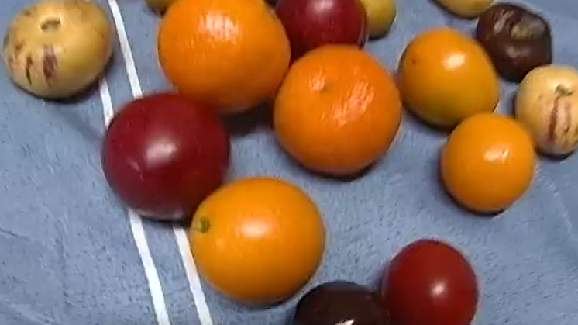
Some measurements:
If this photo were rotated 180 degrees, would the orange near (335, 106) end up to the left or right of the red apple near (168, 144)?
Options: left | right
left
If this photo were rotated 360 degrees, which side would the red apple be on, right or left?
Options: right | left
left
